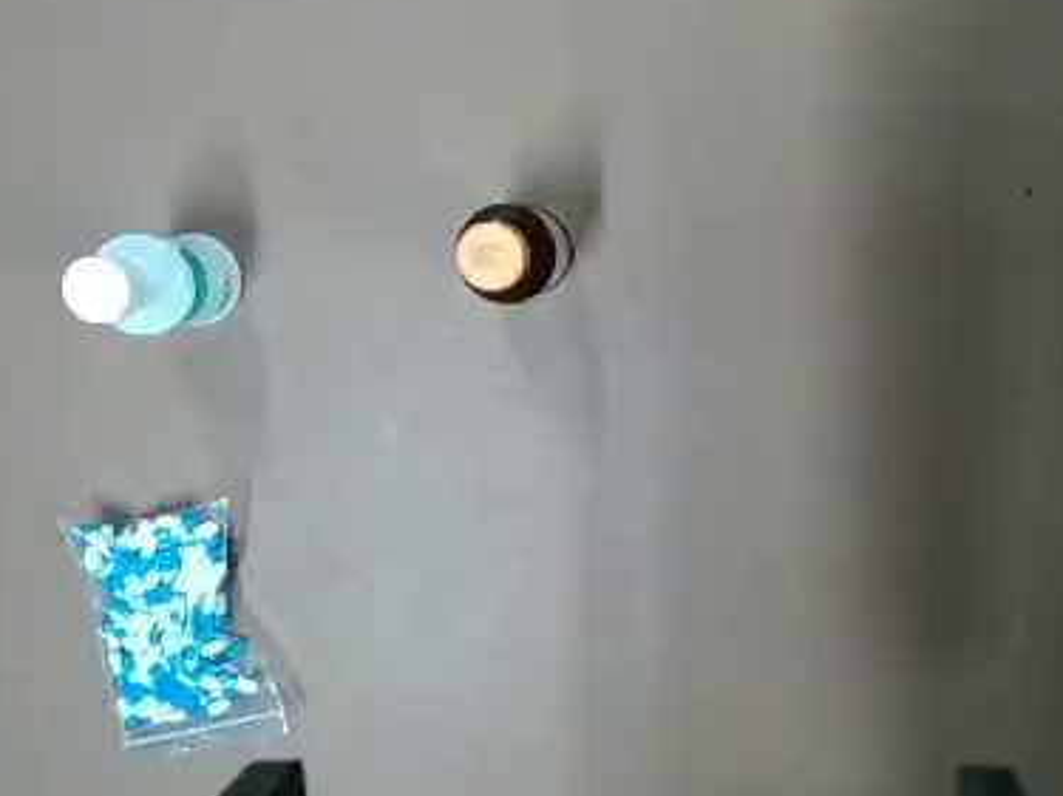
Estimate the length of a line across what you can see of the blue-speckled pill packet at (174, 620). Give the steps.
Actual span ≈ 12.9 cm
Opposite edges: (145, 516), (207, 740)
Span in pixels = √((207 - 145)² + (740 - 516)²) = 232 px
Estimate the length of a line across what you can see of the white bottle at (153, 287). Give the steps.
Actual span ≈ 4.4 cm
Opposite edges: (153, 236), (153, 332)
Span in pixels = 332 - 236 = 96 px
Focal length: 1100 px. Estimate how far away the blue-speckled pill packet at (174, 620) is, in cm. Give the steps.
Depth = focal length × actual span / span in pixels = 1100 × 12.9 / 232 = 61.2 cm
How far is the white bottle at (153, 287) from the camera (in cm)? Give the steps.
Depth = focal length × actual span / span in pixels = 1100 × 4.4 / 96 = 50.4 cm
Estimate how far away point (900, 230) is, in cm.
55.2
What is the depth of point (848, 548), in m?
0.581
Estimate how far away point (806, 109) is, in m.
0.542
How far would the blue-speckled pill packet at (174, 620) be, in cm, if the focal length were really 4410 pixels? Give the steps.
Depth = focal length × actual span / span in pixels = 4410 × 12.9 / 232 = 245.2 cm
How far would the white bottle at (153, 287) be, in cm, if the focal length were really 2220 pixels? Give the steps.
Depth = focal length × actual span / span in pixels = 2220 × 4.4 / 96 = 101.8 cm
